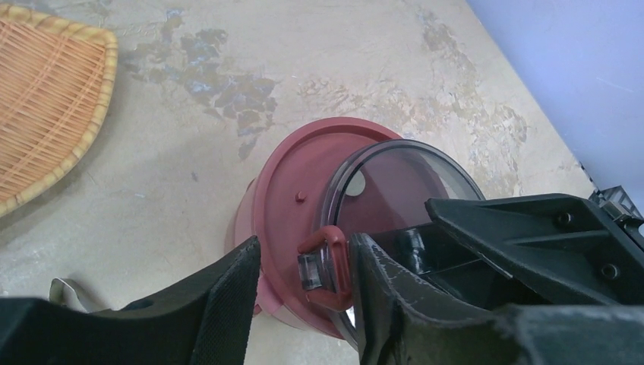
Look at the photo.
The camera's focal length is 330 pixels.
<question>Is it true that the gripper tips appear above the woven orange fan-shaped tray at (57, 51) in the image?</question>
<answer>no</answer>
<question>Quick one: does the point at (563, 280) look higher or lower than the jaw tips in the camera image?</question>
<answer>lower</answer>
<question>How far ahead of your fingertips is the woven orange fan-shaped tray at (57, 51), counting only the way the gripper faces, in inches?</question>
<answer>about 8.4 inches</answer>
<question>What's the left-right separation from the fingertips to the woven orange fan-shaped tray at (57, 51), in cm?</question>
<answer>left: 24.4 centimetres</answer>
